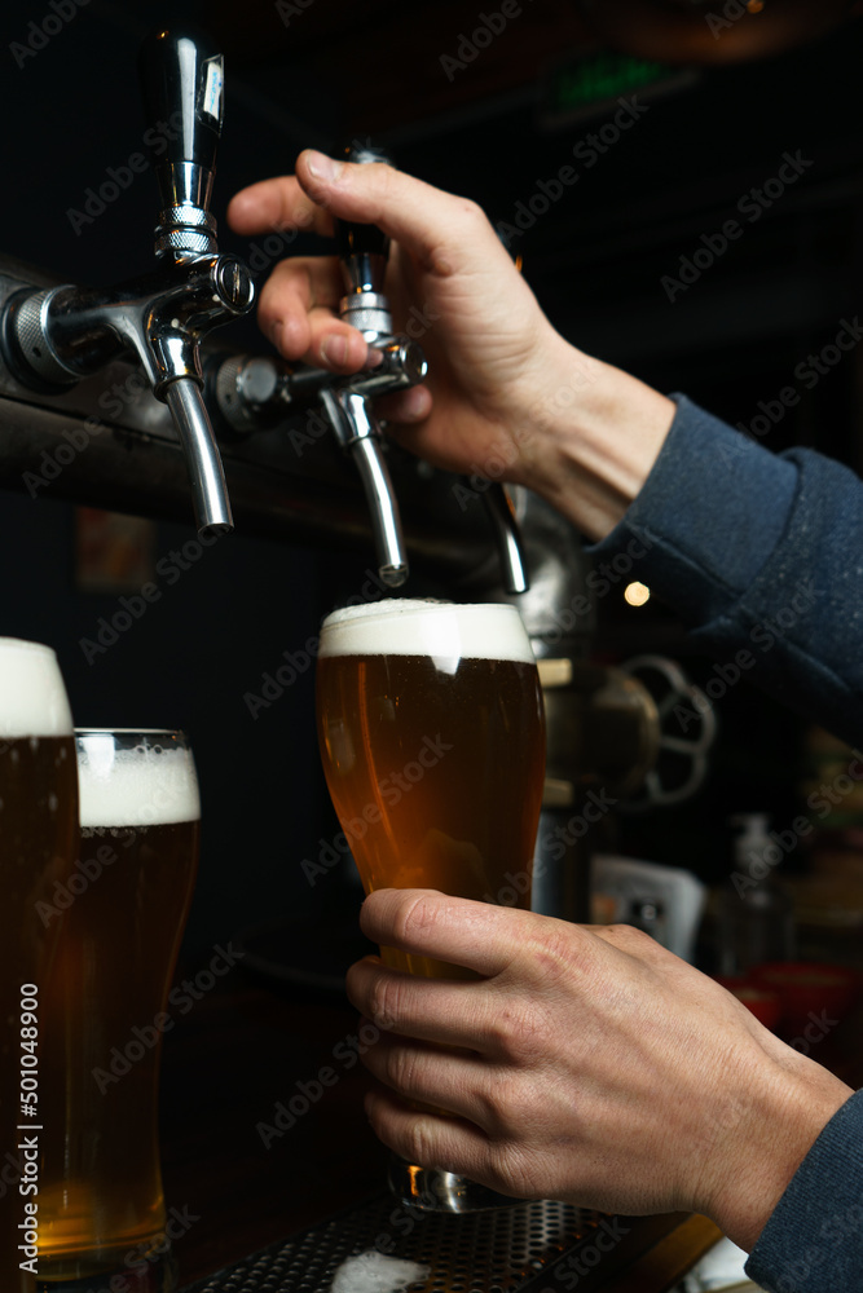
Prompt: How far away from the viewer does the amber beer at pixel 117,1000 sit?
a) 28 cm
b) 13 cm
c) 60 cm
d) 129 cm
Response: c) 60 cm

Prompt: How far away from the viewer does the beer glass at pixel 436,776 sit?
a) 42 cm
b) 28 cm
c) 64 cm
Response: c) 64 cm

Prompt: How far away from the viewer does point 364,379 sit?
a) 155 cm
b) 71 cm
c) 33 cm
Response: b) 71 cm

Prompt: How far away from the viewer does point 294,353 sit?
a) 125 cm
b) 76 cm
c) 207 cm
Response: b) 76 cm

Prompt: How far away from the viewer does point 506,378 sit?
a) 87 cm
b) 128 cm
Response: a) 87 cm

Prompt: How far away from the viewer does point 391,844 sit?
a) 36 cm
b) 120 cm
c) 219 cm
d) 66 cm
Response: d) 66 cm

Prompt: Work out how far the amber beer at pixel 117,1000 is from the beer glass at pixel 436,776.
a) 29 cm
b) 10 cm
c) 14 cm
d) 20 cm
Response: c) 14 cm

